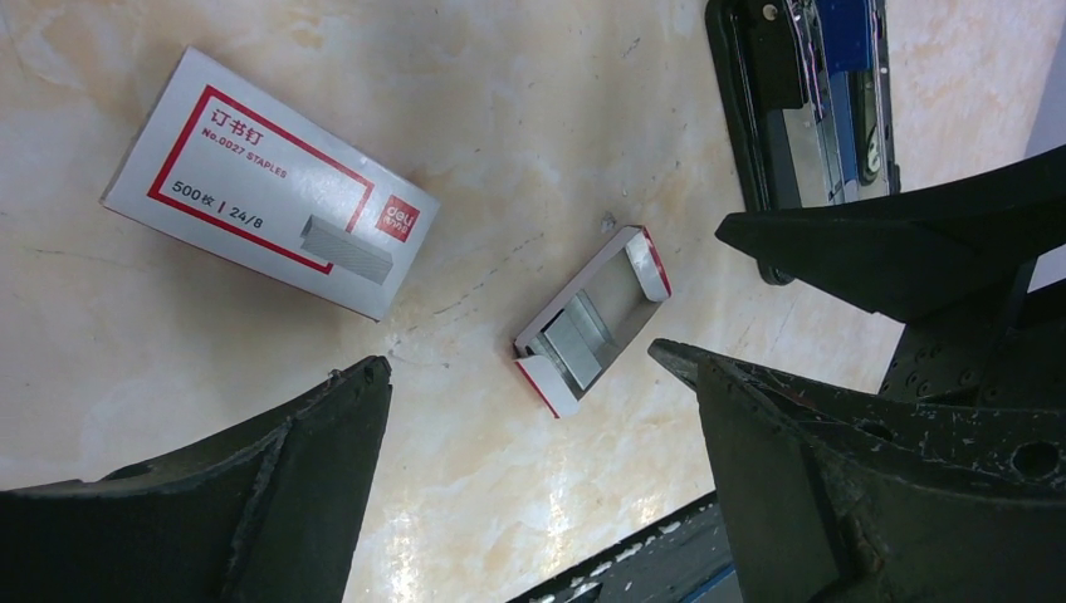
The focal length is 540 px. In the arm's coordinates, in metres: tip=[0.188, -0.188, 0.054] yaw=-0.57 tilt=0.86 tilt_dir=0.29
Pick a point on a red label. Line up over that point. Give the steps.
Red label: pixel (397, 219)
Where the gripper would land: (460, 331)
Gap right in the image ≈ -0.026 m
Gap up in the image ≈ 0.040 m
Image right, in the arm's axes = (cos(yaw), sin(yaw)) = (cos(-0.57), sin(-0.57)) = (0.842, -0.540)
Image up, in the arm's axes = (-sin(yaw), cos(yaw)) = (0.540, 0.842)
Move = gap right × image right + gap up × image up = -0.026 × (0.842, -0.540) + 0.040 × (0.540, 0.842) = (0.000, 0.048) m
New position = tip + move = (0.188, -0.188) + (0.000, 0.048) = (0.188, -0.140) m
Length of the move = √(0.000² + 0.048²) = 0.048 m
Lined up already (within 0.02 m)? 0.048 ≥ 0.02, so no
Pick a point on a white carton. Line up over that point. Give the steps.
White carton: pixel (241, 181)
Where the gripper would land: (460, 331)
Gap right in the image ≈ -0.063 m
Gap up in the image ≈ 0.052 m
Image right, in the arm's axes = (cos(yaw), sin(yaw)) = (cos(-0.57), sin(-0.57)) = (0.842, -0.540)
Image up, in the arm's axes = (-sin(yaw), cos(yaw)) = (0.540, 0.842)
Move = gap right × image right + gap up × image up = -0.063 × (0.842, -0.540) + 0.052 × (0.540, 0.842) = (-0.025, 0.078) m
New position = tip + move = (0.188, -0.188) + (-0.025, 0.078) = (0.163, -0.110) m
Length of the move = √((-0.025)² + 0.078²) = 0.082 m
Lined up already (within 0.02 m)? 0.082 ≥ 0.02, so no
